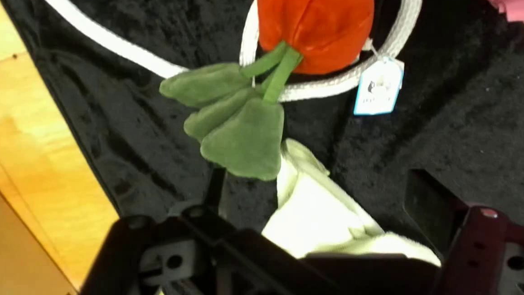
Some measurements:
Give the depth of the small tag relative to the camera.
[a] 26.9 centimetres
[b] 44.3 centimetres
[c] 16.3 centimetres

[a] 26.9 centimetres

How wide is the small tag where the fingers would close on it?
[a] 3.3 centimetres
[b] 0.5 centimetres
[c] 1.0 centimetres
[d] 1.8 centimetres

[a] 3.3 centimetres

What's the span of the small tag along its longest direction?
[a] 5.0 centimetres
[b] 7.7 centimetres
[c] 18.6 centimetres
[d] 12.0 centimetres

[a] 5.0 centimetres

